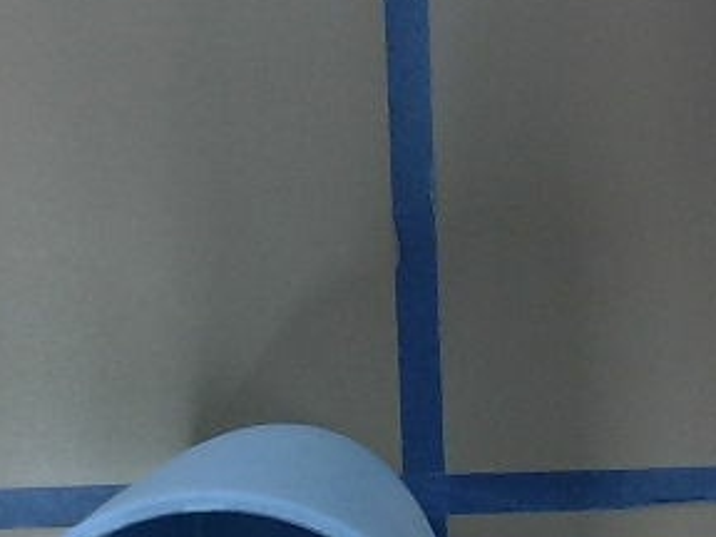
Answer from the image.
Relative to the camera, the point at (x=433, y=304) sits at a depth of 27.0 centimeters.
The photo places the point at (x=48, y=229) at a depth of 27.4 centimeters.
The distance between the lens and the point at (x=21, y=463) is 27.7 centimeters.
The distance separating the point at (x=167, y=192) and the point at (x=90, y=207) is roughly 1.8 centimeters.
